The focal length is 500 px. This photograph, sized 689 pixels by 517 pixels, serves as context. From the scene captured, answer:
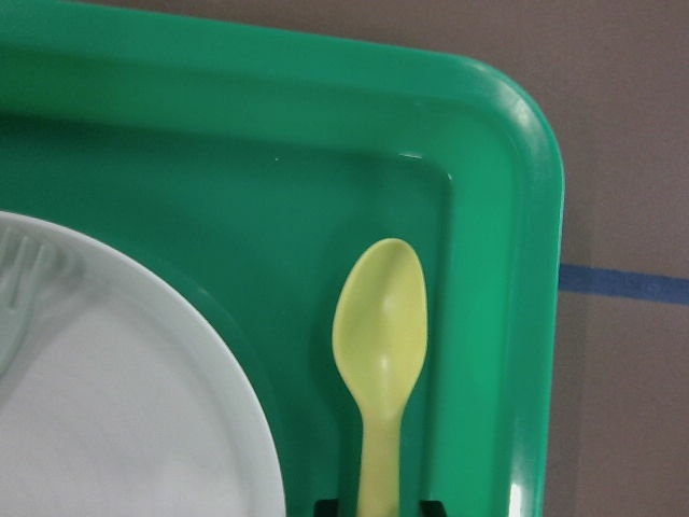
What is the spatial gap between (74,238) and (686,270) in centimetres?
20.8

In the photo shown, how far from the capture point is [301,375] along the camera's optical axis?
0.163 m

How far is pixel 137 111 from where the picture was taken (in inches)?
6.03

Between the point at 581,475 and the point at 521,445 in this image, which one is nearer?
the point at 521,445

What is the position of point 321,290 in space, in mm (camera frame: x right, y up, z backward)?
(-8, -10, -165)

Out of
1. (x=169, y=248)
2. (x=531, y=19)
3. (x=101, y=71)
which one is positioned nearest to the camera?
(x=101, y=71)

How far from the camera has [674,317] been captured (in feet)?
0.603

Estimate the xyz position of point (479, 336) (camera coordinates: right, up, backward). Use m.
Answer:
(0.041, -0.023, -0.152)

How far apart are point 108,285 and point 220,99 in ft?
0.210

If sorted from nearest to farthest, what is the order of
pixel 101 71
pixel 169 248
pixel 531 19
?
pixel 101 71 < pixel 169 248 < pixel 531 19

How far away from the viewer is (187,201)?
0.528ft

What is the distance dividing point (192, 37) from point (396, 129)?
0.064 m

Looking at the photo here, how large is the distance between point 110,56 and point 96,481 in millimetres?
121

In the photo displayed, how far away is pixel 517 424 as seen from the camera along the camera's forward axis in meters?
0.141

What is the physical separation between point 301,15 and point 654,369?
7.02 inches

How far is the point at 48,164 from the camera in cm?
15.7

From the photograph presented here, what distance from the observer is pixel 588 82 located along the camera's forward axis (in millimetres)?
183

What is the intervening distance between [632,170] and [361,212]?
10.4 centimetres

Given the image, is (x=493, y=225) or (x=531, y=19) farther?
(x=531, y=19)

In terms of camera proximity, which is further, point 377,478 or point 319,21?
point 319,21

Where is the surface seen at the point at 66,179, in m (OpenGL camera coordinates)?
(-0.088, 0.026, -0.157)

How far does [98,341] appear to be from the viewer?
149 mm

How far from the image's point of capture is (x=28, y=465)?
0.478ft
